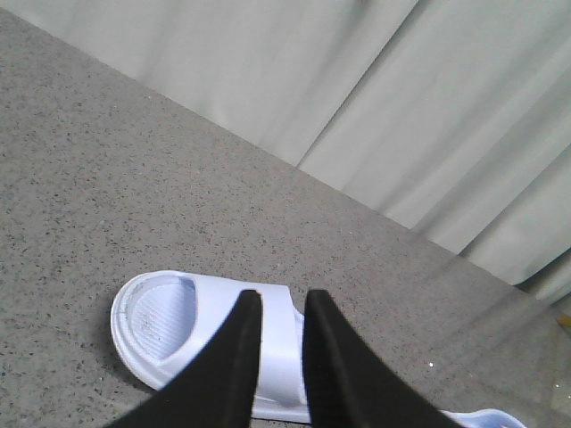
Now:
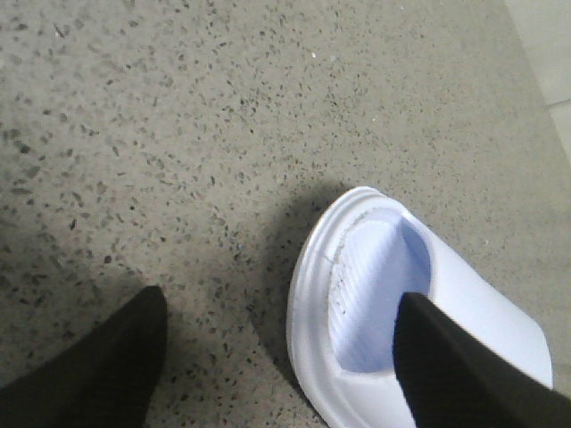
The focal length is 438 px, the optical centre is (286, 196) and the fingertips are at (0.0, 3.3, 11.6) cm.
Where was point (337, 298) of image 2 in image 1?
[149, 332]
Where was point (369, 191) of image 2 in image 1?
[146, 272]
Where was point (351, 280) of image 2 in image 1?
[157, 321]
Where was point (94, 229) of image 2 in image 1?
out of view
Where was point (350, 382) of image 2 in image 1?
[166, 362]
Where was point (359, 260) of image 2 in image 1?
[159, 309]
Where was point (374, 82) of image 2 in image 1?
[139, 220]
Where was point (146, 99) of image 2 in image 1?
out of view
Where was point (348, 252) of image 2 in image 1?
[145, 308]
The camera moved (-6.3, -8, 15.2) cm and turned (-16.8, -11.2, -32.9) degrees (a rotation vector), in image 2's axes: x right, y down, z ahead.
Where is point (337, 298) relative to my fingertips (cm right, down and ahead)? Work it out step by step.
Match in image 1: (149, 332)
Lens distortion: small
Without the rotation = (149, 332) rotated by (16.8, 11.2, 32.9) degrees = (224, 137)
Disparity in y = 137 - 298 = -161 px
Pixels from centre = 137 - 196 = -59 px
Depth = (focal length * move down - pixels from centre * move ahead) / disparity = (438 * (-8) - (-59) * 15.2) / (-161) = (-3504 - (-896.8)) / (-161) = -2607.2 / (-161) = 16.2 cm
Right of the camera = (x - centre x) * depth / focal length = (337 - 286) * 16.2 / 438 = 1.9 cm
Down from the camera = (y - centre y) * depth / focal length = (298 - 196) * 16.2 / 438 = 3.8 cm
From the fingertips = (right, down, depth) - fingertips = (1.9, 3.8, 16.2) - (0.0, 3.3, 11.6) = (1.9, 0.5, 4.6) cm
Is that point where the fingertips would close? no
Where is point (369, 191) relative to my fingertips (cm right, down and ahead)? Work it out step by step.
Match in image 1: (146, 272)
Lens distortion: small
Without the rotation = (146, 272) rotated by (16.8, 11.2, 32.9) degrees = (248, 86)
Disparity in x = 248 - 369 = -121 px
Pixels from centre = 248 - 286 = -38 px
Depth = (focal length * move right - pixels from centre * move ahead) / disparity = (438 * (-6.3) - (-38) * 15.2) / (-121) = (-2759.4 - (-577.6)) / (-121) = -2181.8 / (-121) = 18.0 cm
Right of the camera = (x - centre x) * depth / focal length = (369 - 286) * 18.0 / 438 = 3.4 cm
Down from the camera = (y - centre y) * depth / focal length = (191 - 196) * 18.0 / 438 = -0.2 cm
From the fingertips = (right, down, depth) - fingertips = (3.4, -0.2, 18.0) - (0.0, 3.3, 11.6) = (3.4, -3.5, 6.4) cm
Is that point where the fingertips would close? no
